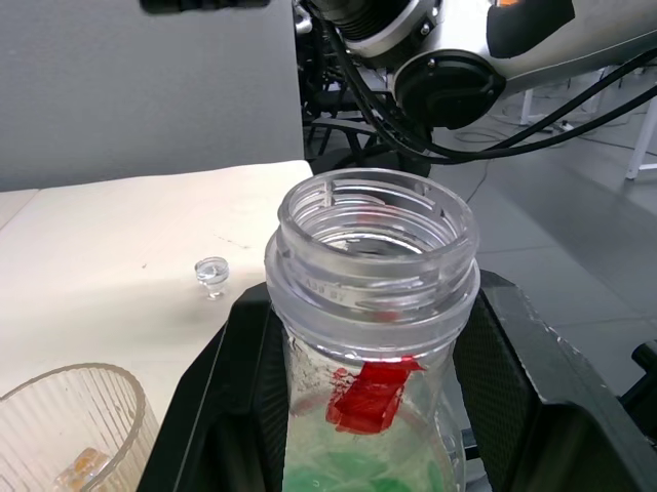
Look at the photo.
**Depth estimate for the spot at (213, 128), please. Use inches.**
Its depth is about 25.7 inches.

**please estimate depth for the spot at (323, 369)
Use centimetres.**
Looks like 6.8 centimetres.

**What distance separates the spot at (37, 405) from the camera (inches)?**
6.7 inches or so.

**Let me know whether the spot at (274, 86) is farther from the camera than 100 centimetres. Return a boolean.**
false

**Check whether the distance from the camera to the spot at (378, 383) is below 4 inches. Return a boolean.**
true

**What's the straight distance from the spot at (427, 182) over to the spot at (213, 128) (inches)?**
Straight line: 25.1 inches.

